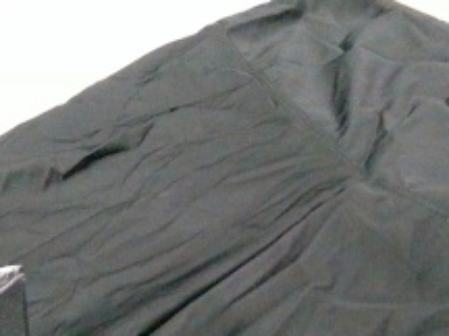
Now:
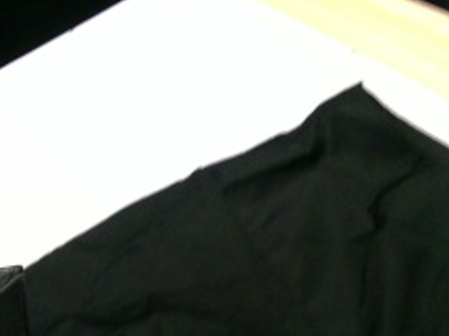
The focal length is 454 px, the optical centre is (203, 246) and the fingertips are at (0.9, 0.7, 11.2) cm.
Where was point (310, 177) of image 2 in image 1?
[296, 28]
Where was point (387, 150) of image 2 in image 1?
[354, 5]
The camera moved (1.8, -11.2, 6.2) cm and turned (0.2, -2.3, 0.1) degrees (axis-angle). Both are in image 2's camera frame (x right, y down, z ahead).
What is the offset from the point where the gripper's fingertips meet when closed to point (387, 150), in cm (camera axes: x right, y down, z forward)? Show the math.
Match in image 1: (354, 5)
Lens distortion: small
With the camera's turn undone = (354, 5) rotated by (-0.2, 2.3, -0.1) degrees = (374, 3)
Shift in y = 3 − 150 = -147 px
Pixels from centre = 3 − 246 = -243 px
Depth = (focal length × move down − pixels from centre × move ahead) ÷ shift = (454 × (-11.2) − (-243) × 6.2) ÷ (-147) = (-5084.8 − (-1506.6)) ÷ (-147) = -3578.2 ÷ (-147) = 24.3 cm
Right of the camera = (x − centre x) × depth ÷ focal length = (387 − 203) × 24.3 ÷ 454 = 9.8 cm
Down from the camera = (y − centre y) × depth ÷ focal length = (150 − 246) × 24.3 ÷ 454 = -5.1 cm
From the fingertips = (right, down, depth) − fingertips = (9.8, -5.1, 24.3) − (0.9, 0.7, 11.2) = (8.9, -5.8, 13.1) cm
Between the fingers? no
